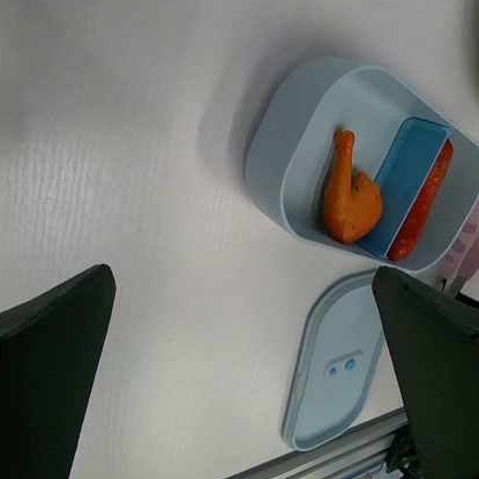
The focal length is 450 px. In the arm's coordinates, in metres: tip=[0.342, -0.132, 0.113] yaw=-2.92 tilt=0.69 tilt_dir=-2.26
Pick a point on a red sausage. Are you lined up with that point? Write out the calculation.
Red sausage: pixel (413, 227)
Going straight down, the gripper lands at: (136, 178)
Gap right in the picture ≈ 0.184 m
Gap up in the picture ≈ -0.063 m
Picture right, in the arm's axes = (cos(yaw), sin(yaw)) = (cos(-2.92), sin(-2.92)) = (-0.976, -0.220)
Picture up, in the arm's axes = (-sin(yaw), cos(yaw)) = (0.220, -0.976)
Move = gap right × picture right + gap up × picture up = 0.184 × (-0.976, -0.220) + (-0.063) × (0.220, -0.976) = (-0.193, 0.021) m
New position = tip + move = (0.342, -0.132) + (-0.193, 0.021) = (0.149, -0.111) m
Distance to move = √((-0.193)² + 0.021²) = 0.194 m
Lined up (within 0.02 m)? 0.194 ≥ 0.02, so no
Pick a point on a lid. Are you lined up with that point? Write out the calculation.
Lid: pixel (344, 335)
Going straight down, the gripper lands at: (136, 178)
Gap right in the picture ≈ 0.163 m
Gap up in the picture ≈ -0.175 m
Picture right, in the arm's axes = (cos(yaw), sin(yaw)) = (cos(-2.92), sin(-2.92)) = (-0.976, -0.220)
Picture up, in the arm's axes = (-sin(yaw), cos(yaw)) = (0.220, -0.976)
Move = gap right × picture right + gap up × picture up = 0.163 × (-0.976, -0.220) + (-0.175) × (0.220, -0.976) = (-0.198, 0.135) m
New position = tip + move = (0.342, -0.132) + (-0.198, 0.135) = (0.144, 0.003) m
Distance to move = √((-0.198)² + 0.135²) = 0.240 m
Lined up (within 0.02 m)? 0.240 ≥ 0.02, so no
